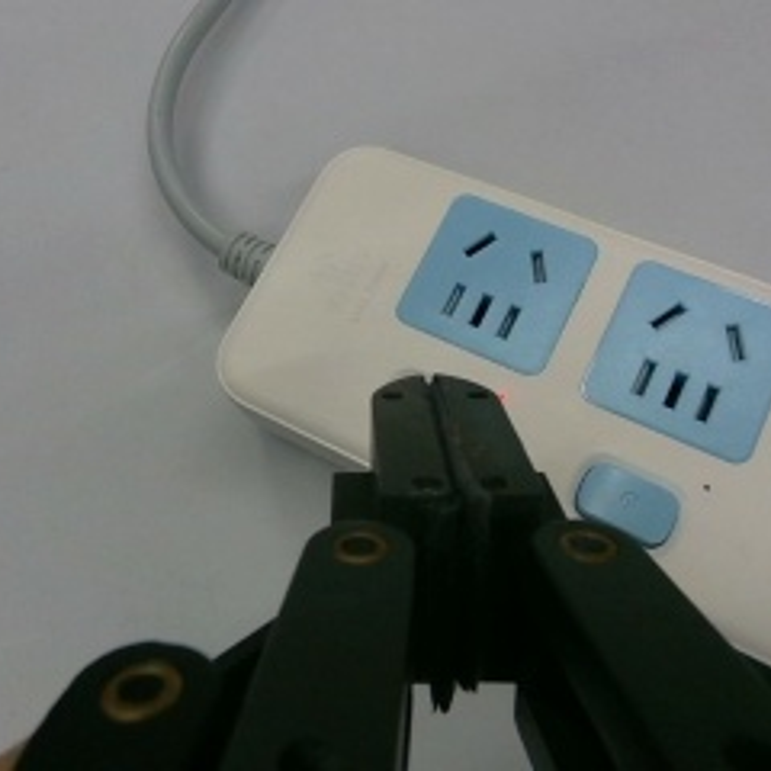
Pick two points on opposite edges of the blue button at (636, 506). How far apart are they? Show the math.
Physical span ≈ 1.8 cm
Opposite edges: (582, 481), (675, 525)
Apparent span = √((675 - 582)² + (525 - 481)²) = 103 px
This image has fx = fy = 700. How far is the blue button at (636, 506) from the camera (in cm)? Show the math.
Depth = focal length · physical span / apparent span = 700 · 1.8 / 103 = 12.2 cm
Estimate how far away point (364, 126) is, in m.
0.204
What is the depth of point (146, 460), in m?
0.183
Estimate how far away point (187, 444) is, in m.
0.182
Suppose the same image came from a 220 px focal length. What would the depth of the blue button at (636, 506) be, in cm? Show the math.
Depth = focal length · physical span / apparent span = 220 · 1.8 / 103 = 3.8 cm
